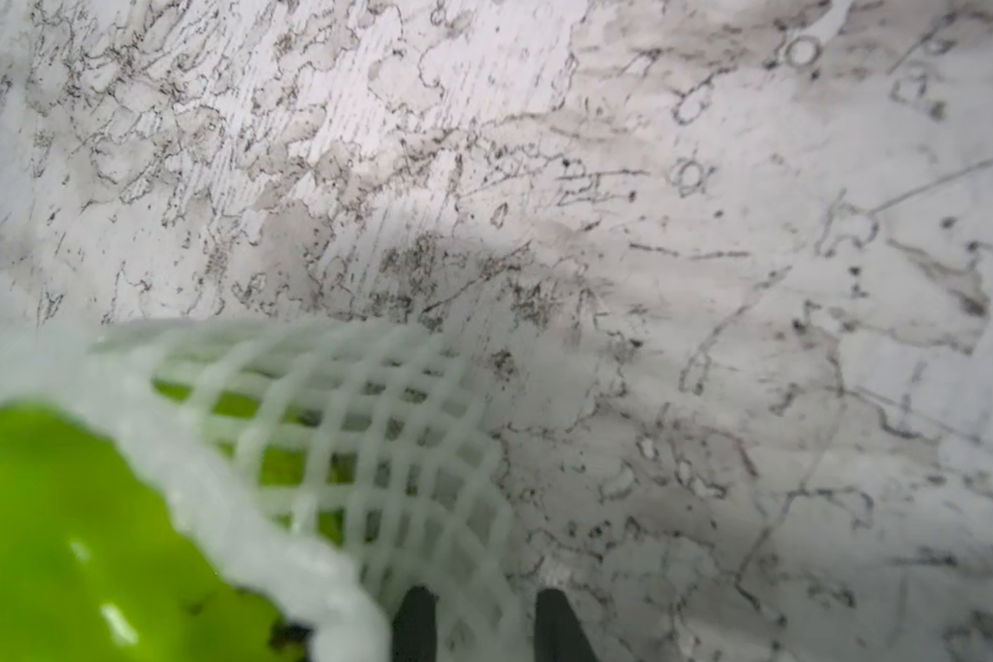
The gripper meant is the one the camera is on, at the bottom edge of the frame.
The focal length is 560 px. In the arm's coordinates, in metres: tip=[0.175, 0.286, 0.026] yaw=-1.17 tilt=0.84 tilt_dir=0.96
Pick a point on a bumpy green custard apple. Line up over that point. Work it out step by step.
Bumpy green custard apple: pixel (36, 626)
Where the gripper would land: (533, 606)
Offset right in the image ~ -0.030 m
Offset up in the image ~ 0.008 m, after correcting for the viewing angle (in raw pixels, the point is below the landing spot)
Image right, in the arm's axes = (cos(yaw), sin(yaw)) = (cos(-1.17), sin(-1.17)) = (0.390, -0.921)
Image up, in the arm's axes = (-sin(yaw), cos(yaw)) = (0.921, 0.390)
Move = offset right * image right + offset up * image up = -0.030 * (0.390, -0.921) + 0.008 * (0.921, 0.390) = (-0.004, 0.031) m
Goal = tip + move = (0.175, 0.286) + (-0.004, 0.031) = (0.171, 0.317) m
Distance to move = sqrt((-0.004)**2 + 0.031**2) = 0.031 m
Lined up to begin with (within 0.02 m)? 0.031 >= 0.02, so no
